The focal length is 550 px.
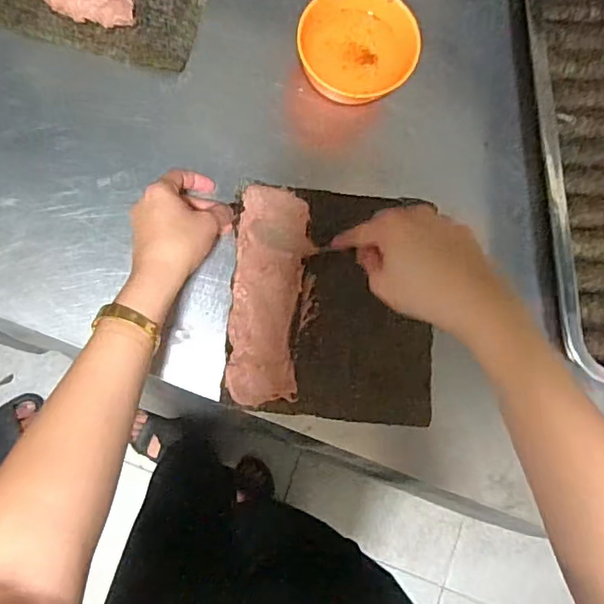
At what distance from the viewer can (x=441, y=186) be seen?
0.544 meters

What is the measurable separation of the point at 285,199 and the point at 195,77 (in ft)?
0.494

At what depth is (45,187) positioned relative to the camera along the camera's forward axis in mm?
474

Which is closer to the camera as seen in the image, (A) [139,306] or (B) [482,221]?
(A) [139,306]

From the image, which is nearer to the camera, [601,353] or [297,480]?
[601,353]

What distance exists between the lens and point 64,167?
47.8cm

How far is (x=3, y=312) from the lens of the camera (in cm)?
44.4

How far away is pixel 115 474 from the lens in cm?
32.0

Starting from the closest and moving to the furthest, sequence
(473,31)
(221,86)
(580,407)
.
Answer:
(580,407) → (221,86) → (473,31)

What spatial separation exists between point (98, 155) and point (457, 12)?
382mm

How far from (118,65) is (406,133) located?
28.0cm

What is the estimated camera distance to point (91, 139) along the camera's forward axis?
48.6cm

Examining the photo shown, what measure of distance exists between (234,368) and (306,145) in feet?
0.722

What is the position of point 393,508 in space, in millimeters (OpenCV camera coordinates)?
(203, 478, 1296)

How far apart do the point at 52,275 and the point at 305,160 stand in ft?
0.832

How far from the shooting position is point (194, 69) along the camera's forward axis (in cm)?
51.9

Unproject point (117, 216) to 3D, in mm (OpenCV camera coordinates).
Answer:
(-167, -77, 477)

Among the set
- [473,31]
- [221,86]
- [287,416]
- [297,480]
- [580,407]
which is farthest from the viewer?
[297,480]

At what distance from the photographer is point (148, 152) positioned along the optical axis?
0.497 metres

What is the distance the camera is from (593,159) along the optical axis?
0.543 metres

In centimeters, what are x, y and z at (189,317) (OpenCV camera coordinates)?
(-10.1, 1.3, 47.7)

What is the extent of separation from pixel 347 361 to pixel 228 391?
110mm
